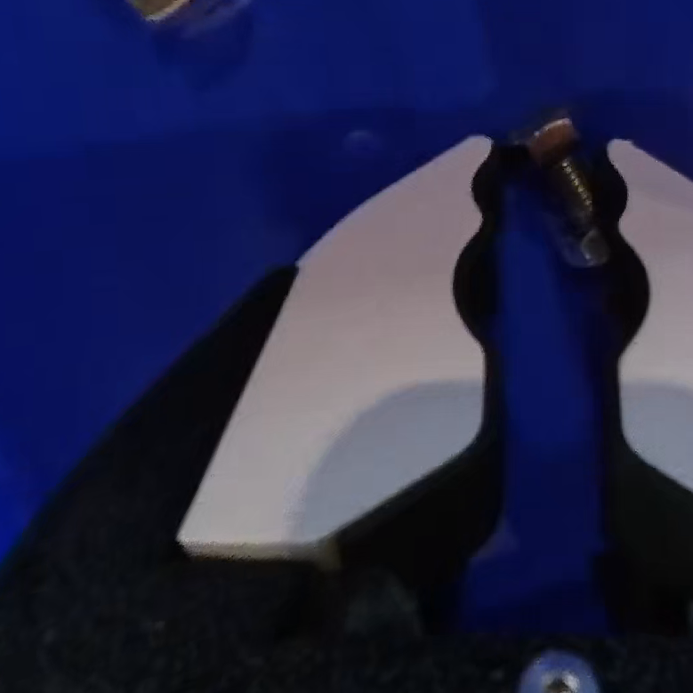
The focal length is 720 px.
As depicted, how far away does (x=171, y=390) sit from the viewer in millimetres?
88

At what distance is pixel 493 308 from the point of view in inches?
6.23

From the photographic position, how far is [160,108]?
0.148m

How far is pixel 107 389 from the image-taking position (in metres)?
0.176

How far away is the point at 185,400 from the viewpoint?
0.086 meters
